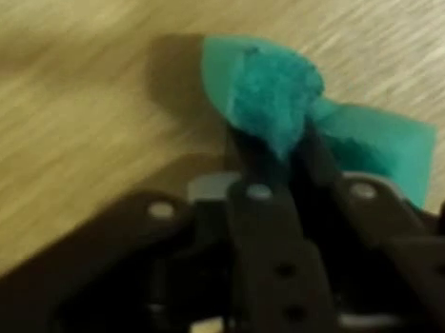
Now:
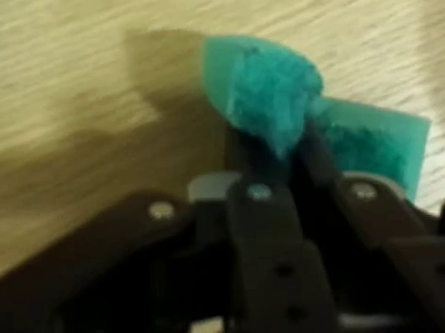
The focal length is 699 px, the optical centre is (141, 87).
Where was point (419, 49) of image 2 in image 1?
out of view
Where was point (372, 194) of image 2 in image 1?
on the gripper
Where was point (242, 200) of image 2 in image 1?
on the gripper
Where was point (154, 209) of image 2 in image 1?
on the gripper
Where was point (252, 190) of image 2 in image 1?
on the gripper
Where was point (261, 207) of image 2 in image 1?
on the gripper
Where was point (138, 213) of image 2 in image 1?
on the gripper
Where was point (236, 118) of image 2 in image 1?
on the gripper
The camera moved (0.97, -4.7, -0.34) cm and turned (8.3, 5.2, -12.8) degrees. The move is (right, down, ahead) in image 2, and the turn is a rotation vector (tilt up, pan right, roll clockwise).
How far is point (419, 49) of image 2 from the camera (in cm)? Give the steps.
Same point in image 1: out of view, so can't triangulate
Depth by eye ≈ 18.3 cm
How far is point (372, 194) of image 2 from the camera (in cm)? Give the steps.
Same point in image 1: it moves with the camera, so can't triangulate
Depth by eye ≈ 12.6 cm
